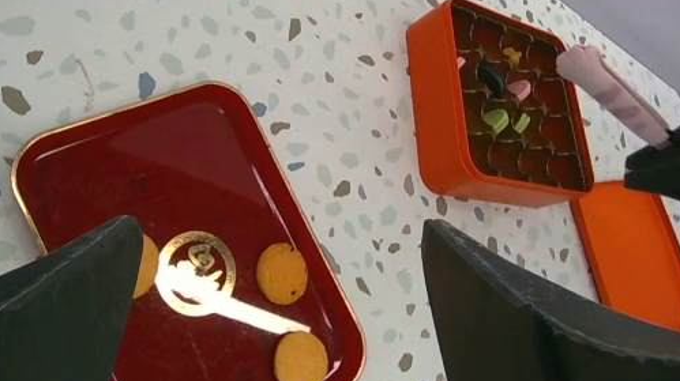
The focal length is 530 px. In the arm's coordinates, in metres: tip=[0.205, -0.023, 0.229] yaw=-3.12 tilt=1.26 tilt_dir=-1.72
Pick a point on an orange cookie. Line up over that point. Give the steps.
Orange cookie: pixel (281, 268)
Going straight down, the gripper lands at: (118, 296)
Gap right in the picture ≈ 0.110 m
Gap up in the picture ≈ 0.026 m
Picture right, in the arm's axes = (cos(yaw), sin(yaw)) = (cos(-3.12), sin(-3.12)) = (-1.000, -0.022)
Picture up, in the arm's axes = (-sin(yaw), cos(yaw)) = (0.022, -1.000)
Move = gap right · picture right + gap up · picture up = 0.110 · (-1.000, -0.022) + 0.026 · (0.022, -1.000) = (-0.109, -0.028) m
Goal = tip + move = (0.205, -0.023) + (-0.109, -0.028) = (0.096, -0.051) m
Length of the move = √((-0.109)² + (-0.028)²) = 0.113 m
Already lined up (within 0.02 m)? 0.113 ≥ 0.02, so no
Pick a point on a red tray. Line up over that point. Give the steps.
Red tray: pixel (181, 159)
Going straight down, the gripper lands at: (118, 296)
Gap right in the picture ≈ 0.032 m
Gap up in the picture ≈ 0.096 m
Picture right, in the arm's axes = (cos(yaw), sin(yaw)) = (cos(-3.12), sin(-3.12)) = (-1.000, -0.022)
Picture up, in the arm's axes = (-sin(yaw), cos(yaw)) = (0.022, -1.000)
Move = gap right · picture right + gap up · picture up = 0.032 · (-1.000, -0.022) + 0.096 · (0.022, -1.000) = (-0.030, -0.097) m
Goal = tip + move = (0.205, -0.023) + (-0.030, -0.097) = (0.175, -0.120) m
Length of the move = √((-0.030)² + (-0.097)²) = 0.102 m
Already lined up (within 0.02 m)? 0.102 ≥ 0.02, so no
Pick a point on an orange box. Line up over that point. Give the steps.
Orange box: pixel (538, 166)
Going straight down, the gripper lands at: (118, 296)
Gap right in the picture ≈ 0.381 m
Gap up in the picture ≈ 0.142 m
Picture right, in the arm's axes = (cos(yaw), sin(yaw)) = (cos(-3.12), sin(-3.12)) = (-1.000, -0.022)
Picture up, in the arm's axes = (-sin(yaw), cos(yaw)) = (0.022, -1.000)
Move = gap right · picture right + gap up · picture up = 0.381 · (-1.000, -0.022) + 0.142 · (0.022, -1.000) = (-0.378, -0.150) m
Goal = tip + move = (0.205, -0.023) + (-0.378, -0.150) = (-0.173, -0.173) m
Length of the move = √((-0.378)² + (-0.150)²) = 0.407 m
Already lined up (within 0.02 m)? 0.407 ≥ 0.02, so no
